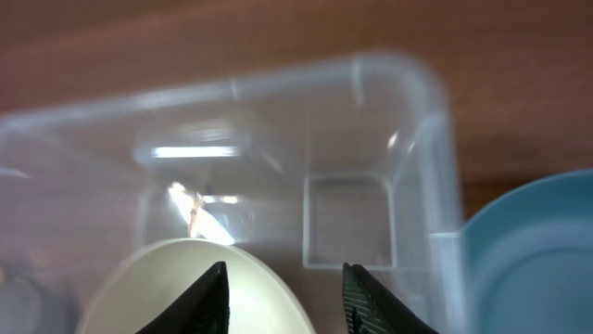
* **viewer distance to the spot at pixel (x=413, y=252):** 8.8 inches
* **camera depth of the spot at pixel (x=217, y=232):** 10.7 inches
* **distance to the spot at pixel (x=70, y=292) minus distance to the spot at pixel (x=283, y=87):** 6.5 inches
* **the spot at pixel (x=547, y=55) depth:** 9.1 inches
